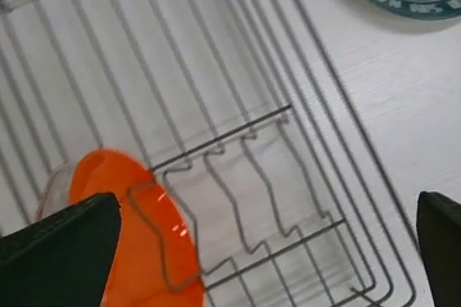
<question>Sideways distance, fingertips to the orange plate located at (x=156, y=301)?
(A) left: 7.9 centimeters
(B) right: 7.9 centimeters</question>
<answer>A</answer>
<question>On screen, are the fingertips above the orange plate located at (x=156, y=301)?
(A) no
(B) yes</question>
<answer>B</answer>
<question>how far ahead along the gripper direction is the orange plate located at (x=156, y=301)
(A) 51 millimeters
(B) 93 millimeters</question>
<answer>A</answer>
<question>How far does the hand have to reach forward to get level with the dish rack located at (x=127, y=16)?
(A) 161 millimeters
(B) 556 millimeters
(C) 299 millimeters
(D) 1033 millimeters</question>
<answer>C</answer>
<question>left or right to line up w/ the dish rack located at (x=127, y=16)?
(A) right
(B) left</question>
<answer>B</answer>
